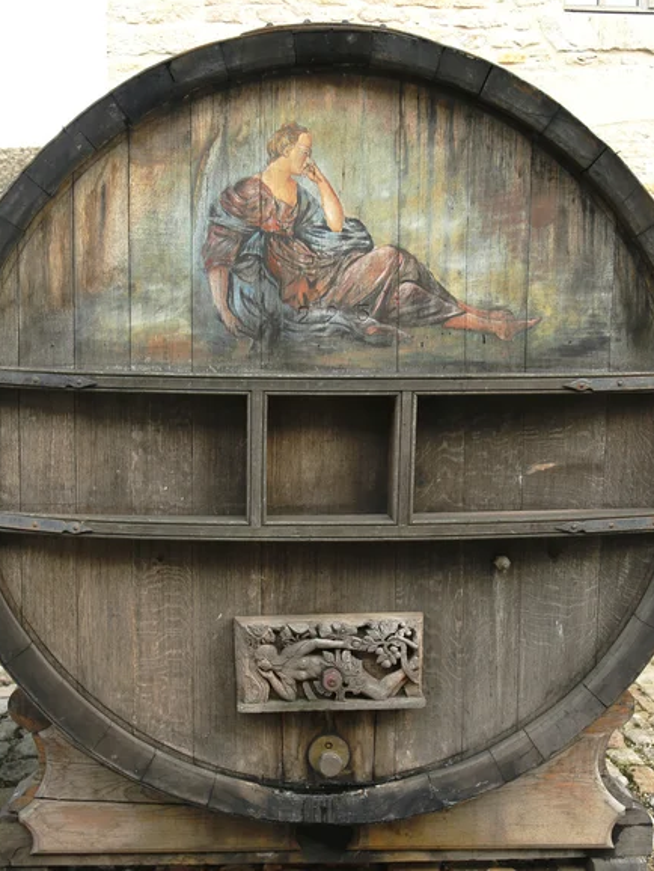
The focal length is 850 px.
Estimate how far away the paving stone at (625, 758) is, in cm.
372.7
